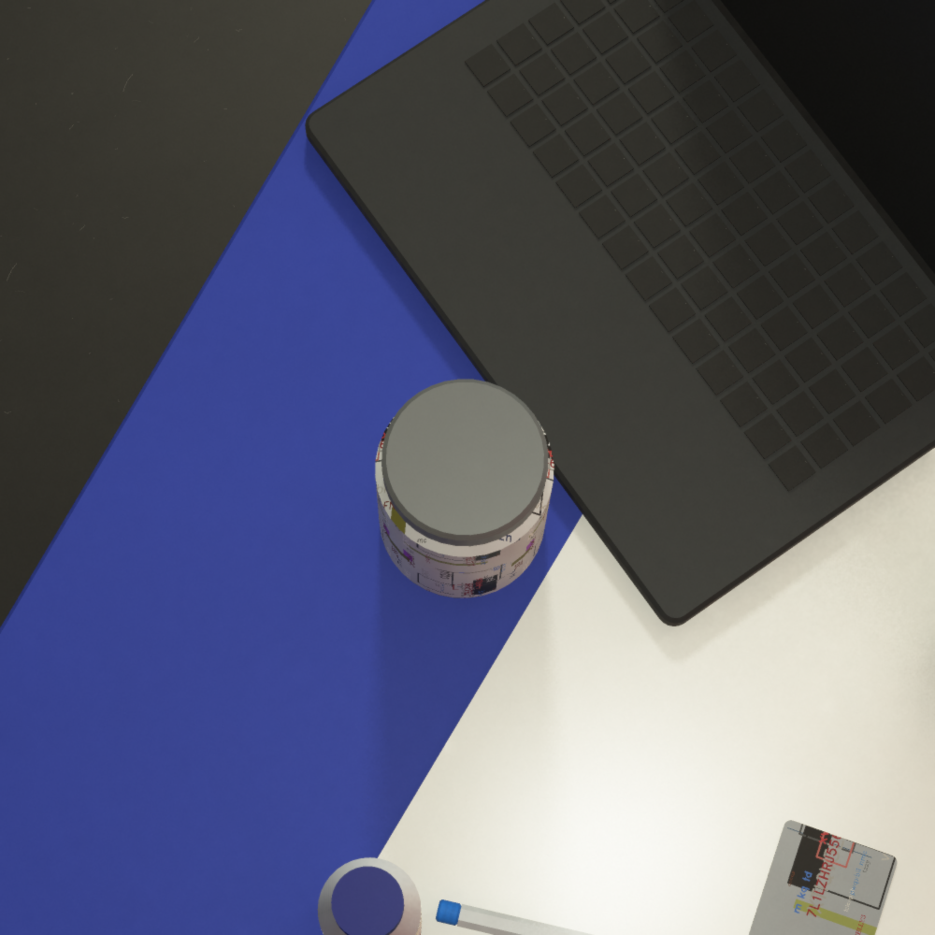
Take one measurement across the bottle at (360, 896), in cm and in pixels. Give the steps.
True size ~ 4.1 cm
Edges: (320, 896), (418, 896)
Size in pixels = 418 - 320 = 98 px
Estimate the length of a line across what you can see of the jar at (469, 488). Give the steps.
True size ~ 7.6 cm
Edges: (376, 488), (551, 488)
Size in pixels = 551 - 376 = 175 px
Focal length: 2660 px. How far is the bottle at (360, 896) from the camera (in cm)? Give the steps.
Distance from the camera = focal length * true size / size in pixels = 2660 * 4.1 / 98 = 111.3 cm
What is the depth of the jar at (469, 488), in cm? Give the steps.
Distance from the camera = focal length * true size / size in pixels = 2660 * 7.6 / 175 = 115.5 cm
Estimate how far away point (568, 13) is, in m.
1.301
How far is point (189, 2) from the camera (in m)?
2.213
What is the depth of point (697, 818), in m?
1.217
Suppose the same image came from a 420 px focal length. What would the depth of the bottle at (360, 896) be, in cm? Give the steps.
Distance from the camera = focal length * true size / size in pixels = 420 * 4.1 / 98 = 17.6 cm
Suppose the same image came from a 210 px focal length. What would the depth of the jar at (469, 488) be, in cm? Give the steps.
Distance from the camera = focal length * true size / size in pixels = 210 * 7.6 / 175 = 9.1 cm
